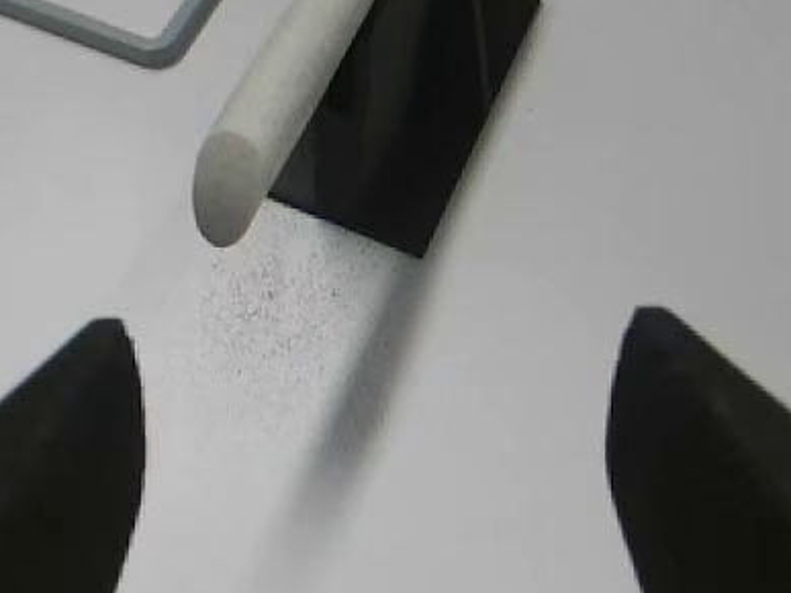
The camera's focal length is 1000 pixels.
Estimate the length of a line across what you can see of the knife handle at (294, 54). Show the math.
True size ~ 2.1 cm
Endpoints: (268, 39), (333, 76)
Size in the image = sqrt((333 - 268)**2 + (76 - 39)**2) = 75 px
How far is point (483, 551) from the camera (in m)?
0.34
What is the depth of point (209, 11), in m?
0.46
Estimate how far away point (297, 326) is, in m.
0.38
